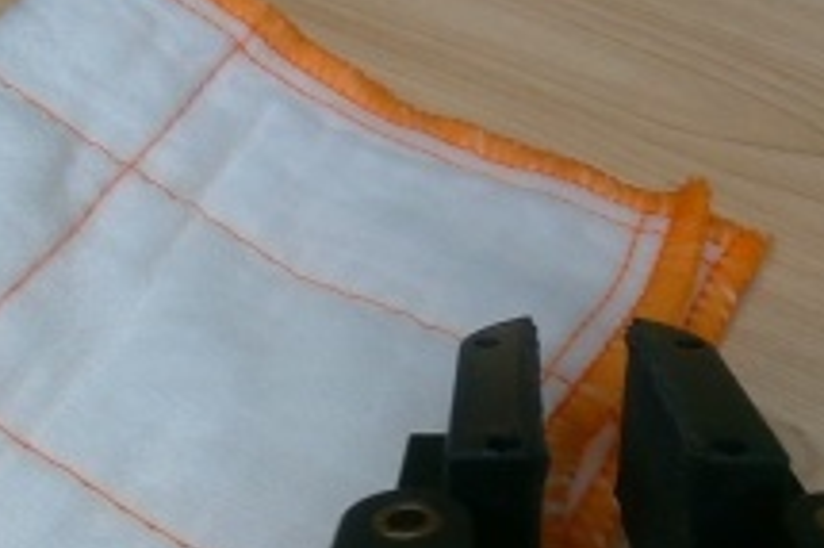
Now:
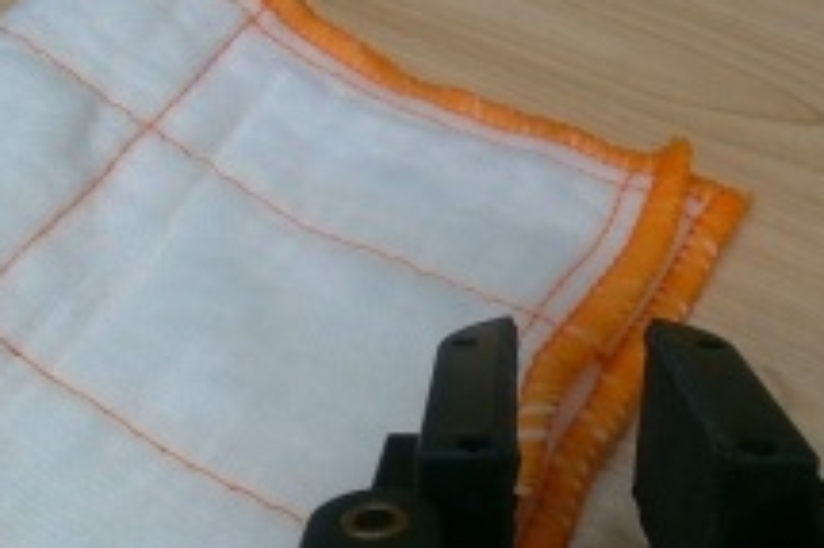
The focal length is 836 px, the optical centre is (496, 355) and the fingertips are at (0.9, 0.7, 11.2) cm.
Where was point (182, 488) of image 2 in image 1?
out of view
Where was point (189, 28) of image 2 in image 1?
[172, 57]
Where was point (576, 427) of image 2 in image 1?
[591, 496]
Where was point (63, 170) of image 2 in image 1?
[37, 218]
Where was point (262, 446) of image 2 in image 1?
[260, 521]
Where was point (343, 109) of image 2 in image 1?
[338, 144]
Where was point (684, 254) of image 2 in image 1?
[702, 302]
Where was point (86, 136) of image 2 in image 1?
[62, 179]
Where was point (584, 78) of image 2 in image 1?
[593, 107]
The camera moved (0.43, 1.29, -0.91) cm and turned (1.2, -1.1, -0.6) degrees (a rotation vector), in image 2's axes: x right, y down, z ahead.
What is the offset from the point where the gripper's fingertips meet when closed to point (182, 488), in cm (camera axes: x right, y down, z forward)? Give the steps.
Same point in image 1: out of view, so can't triangulate
Depth ~ 13.3 cm
Right of the camera = (x - centre x) * depth / focal length = (182 - 496) * 13.3 / 836 = -5.0 cm
Down from the camera = (y - centre y) * depth / focal length = (488 - 355) * 13.3 / 836 = 2.1 cm
Offset = (right, down, depth) - fingertips = (-5.0, 2.1, 13.3) - (0.9, 0.7, 11.2) = (-5.9, 1.4, 2.1) cm
Between the fingers? no
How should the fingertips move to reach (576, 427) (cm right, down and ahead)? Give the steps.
Same point in image 1: (591, 496)
Lens distortion: small
Without the rotation = (591, 496) rotated by (-1.2, 1.1, 0.6) degrees = (606, 516)
Shift in y = 516 - 427 = 89 px
Pixels from centre = 516 - 355 = 161 px
Depth = (focal length * move down - pixels from centre * move ahead) / shift = (836 * 1.29 - 161 * (-0.91)) / 89 = (1078.44 - (-146.51)) / 89 = 1224.95 / 89 = 13.8 cm
Right of the camera = (x - centre x) * depth / focal length = (576 - 496) * 13.8 / 836 = 1.3 cm
Down from the camera = (y - centre y) * depth / focal length = (427 - 355) * 13.8 / 836 = 1.2 cm
Offset = (right, down, depth) - fingertips = (1.3, 1.2, 13.8) - (0.9, 0.7, 11.2) = (0.4, 0.5, 2.6) cm
Between the fingers? no
